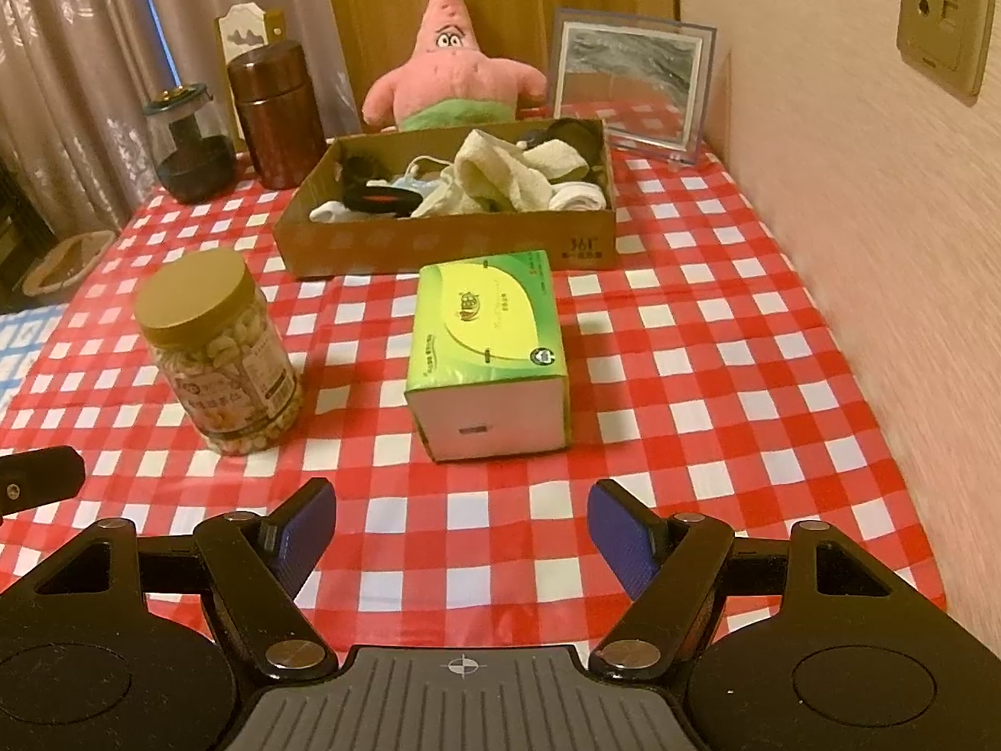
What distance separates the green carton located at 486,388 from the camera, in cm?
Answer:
About 34.3 cm.
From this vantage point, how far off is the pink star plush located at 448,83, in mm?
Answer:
About 660 mm.
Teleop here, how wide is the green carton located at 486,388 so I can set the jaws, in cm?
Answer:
About 9.5 cm.
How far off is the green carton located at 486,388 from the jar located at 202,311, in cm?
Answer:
About 19.4 cm.
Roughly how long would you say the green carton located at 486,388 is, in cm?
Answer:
About 14.5 cm.
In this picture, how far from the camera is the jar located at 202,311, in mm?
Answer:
About 354 mm.
